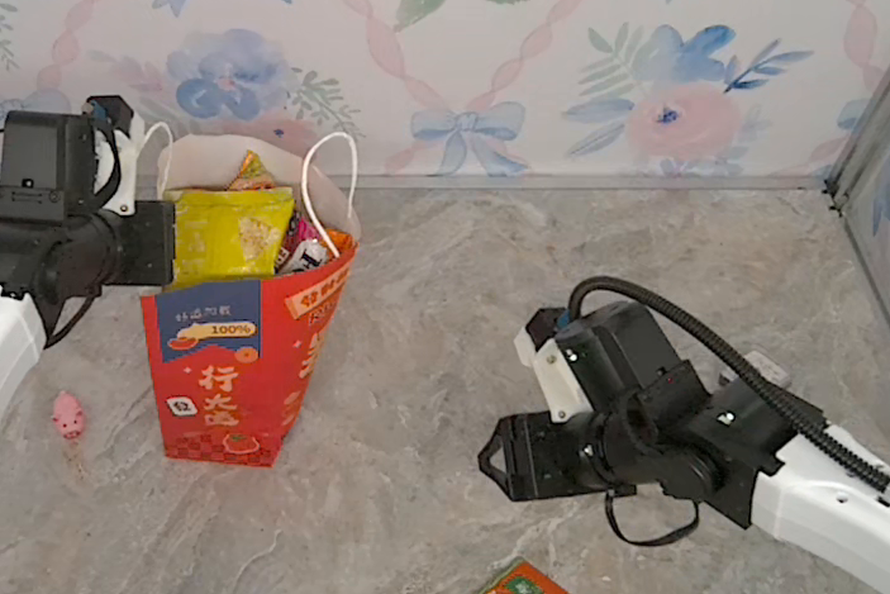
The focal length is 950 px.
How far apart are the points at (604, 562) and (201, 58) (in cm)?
71.6
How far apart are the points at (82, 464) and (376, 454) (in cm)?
30.4
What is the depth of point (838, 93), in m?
1.16
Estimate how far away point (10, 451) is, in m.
0.99
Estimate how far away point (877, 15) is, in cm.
107.6
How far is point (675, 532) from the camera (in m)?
0.67
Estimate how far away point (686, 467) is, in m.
0.57
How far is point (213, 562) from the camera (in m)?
0.91
